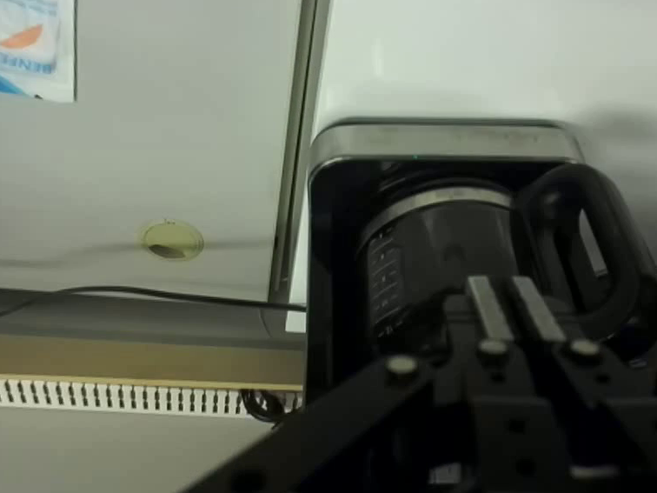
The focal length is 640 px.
What depth would a depth sensor at the camera report for the carafe near 441,259?
=> About 39.2 cm.
which of point 176,74 and point 209,218 does the camera see from farther away
=> Point 209,218.
Find the distance between point 63,368 and the camera.
=> About 72.7 cm.
